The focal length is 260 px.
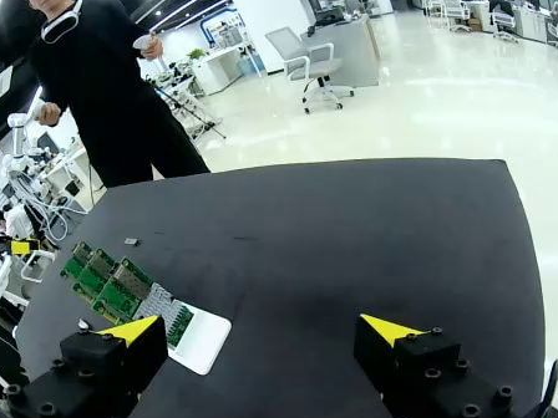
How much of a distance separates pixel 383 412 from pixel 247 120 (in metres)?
3.179

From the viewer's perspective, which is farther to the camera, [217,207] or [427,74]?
[427,74]

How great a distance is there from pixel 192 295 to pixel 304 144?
1.921m

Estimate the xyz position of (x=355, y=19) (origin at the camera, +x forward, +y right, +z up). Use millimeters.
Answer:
(2309, 872, 2156)

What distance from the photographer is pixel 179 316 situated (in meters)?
0.274

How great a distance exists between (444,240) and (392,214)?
0.080 m

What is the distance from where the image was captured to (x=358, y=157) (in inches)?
69.77

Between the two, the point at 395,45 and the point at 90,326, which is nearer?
the point at 90,326

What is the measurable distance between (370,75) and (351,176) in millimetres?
2714

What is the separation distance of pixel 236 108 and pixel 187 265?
11.636 ft

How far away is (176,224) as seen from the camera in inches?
19.92

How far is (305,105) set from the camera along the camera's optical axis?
2724 mm

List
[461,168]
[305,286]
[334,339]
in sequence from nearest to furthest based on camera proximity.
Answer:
[334,339]
[305,286]
[461,168]

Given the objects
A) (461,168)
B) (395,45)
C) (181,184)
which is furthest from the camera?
(395,45)

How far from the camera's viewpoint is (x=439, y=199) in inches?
12.50

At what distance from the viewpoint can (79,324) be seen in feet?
1.289

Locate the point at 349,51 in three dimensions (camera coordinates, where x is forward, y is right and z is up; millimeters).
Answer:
(2399, 761, 1705)

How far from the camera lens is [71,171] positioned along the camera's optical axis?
317.0 centimetres

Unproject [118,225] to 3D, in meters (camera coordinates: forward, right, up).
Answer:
(0.620, -0.433, -0.039)

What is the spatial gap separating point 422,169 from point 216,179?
1.363ft

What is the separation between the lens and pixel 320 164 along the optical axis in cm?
46.5

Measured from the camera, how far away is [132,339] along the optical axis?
70 millimetres

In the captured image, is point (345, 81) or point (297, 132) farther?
point (345, 81)
